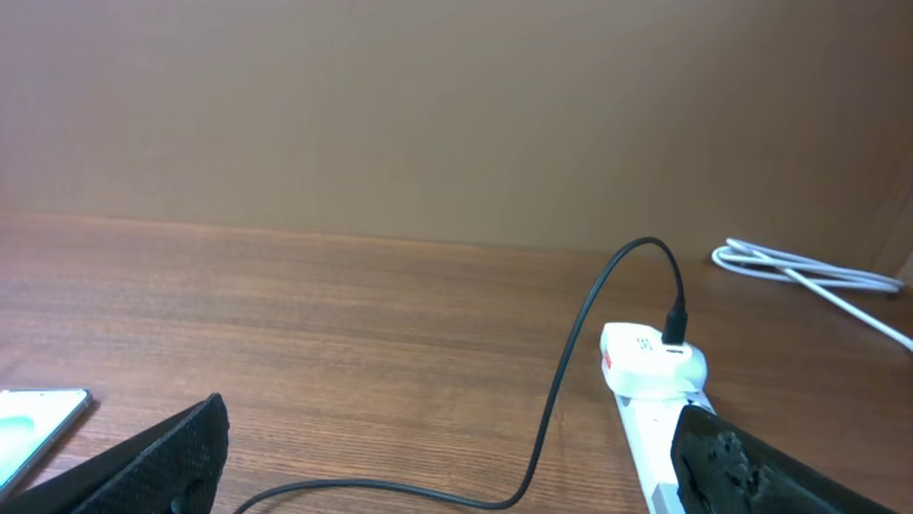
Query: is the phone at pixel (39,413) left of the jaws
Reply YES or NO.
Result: YES
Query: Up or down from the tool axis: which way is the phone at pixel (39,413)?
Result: down
